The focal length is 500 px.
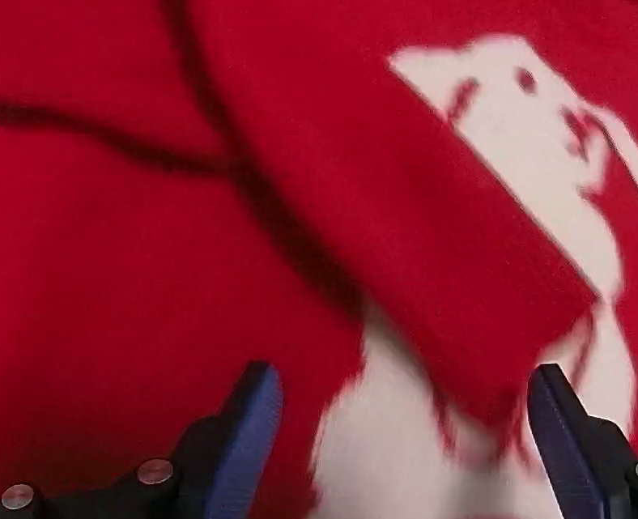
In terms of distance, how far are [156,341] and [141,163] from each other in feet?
0.136

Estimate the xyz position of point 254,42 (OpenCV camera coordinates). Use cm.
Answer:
(-1.9, -5.7, 12.5)

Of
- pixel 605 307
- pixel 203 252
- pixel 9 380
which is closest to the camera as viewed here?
pixel 9 380

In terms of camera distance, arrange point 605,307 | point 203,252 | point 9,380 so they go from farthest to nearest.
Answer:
point 605,307, point 203,252, point 9,380

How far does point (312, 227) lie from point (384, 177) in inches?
0.90

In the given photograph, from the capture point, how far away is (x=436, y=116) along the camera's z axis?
0.446 feet

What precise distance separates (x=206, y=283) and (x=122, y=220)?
0.025 metres

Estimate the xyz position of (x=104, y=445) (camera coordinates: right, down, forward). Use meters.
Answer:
(-0.048, 0.040, 0.098)

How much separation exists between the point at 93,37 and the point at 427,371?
0.121 metres

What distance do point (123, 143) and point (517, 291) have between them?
0.112 metres

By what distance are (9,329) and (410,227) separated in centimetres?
9.9

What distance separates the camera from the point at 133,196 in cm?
11.1

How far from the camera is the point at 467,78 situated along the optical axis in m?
0.162

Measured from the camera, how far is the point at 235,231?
0.389 ft

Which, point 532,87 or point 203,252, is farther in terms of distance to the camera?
point 532,87

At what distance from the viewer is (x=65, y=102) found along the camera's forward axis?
0.351 feet

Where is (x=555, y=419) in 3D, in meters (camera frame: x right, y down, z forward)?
(0.047, 0.033, 0.089)

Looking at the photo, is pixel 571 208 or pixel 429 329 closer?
pixel 429 329

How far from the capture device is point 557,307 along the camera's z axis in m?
0.138

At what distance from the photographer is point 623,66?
20.0 cm

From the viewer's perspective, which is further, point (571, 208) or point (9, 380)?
point (571, 208)

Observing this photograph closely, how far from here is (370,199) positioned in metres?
0.120

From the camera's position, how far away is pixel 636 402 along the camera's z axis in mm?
154
